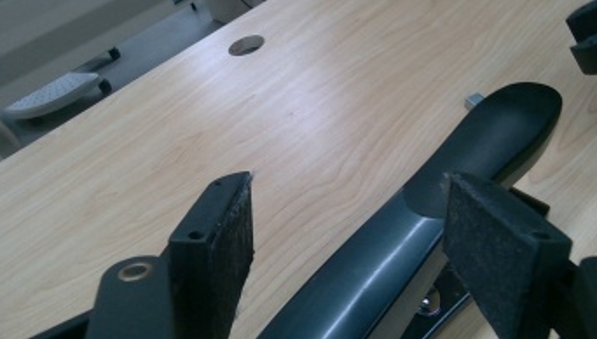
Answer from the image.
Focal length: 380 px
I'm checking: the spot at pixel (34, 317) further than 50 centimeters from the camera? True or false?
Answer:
false
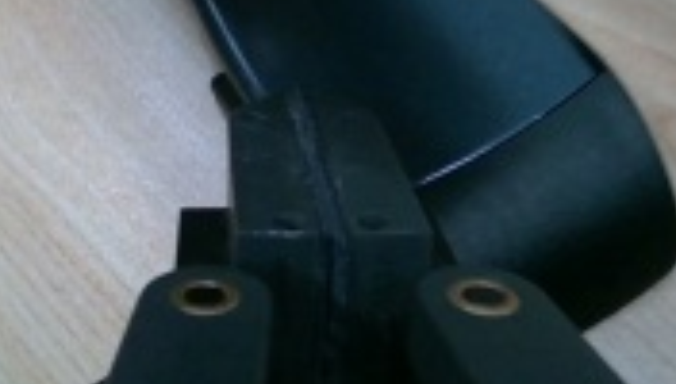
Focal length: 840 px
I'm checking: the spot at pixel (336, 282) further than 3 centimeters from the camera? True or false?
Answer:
true
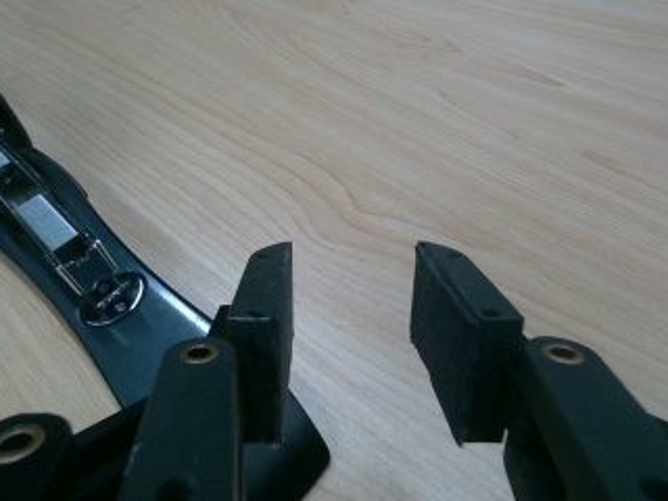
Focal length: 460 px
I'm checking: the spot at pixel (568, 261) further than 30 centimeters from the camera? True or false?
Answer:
false
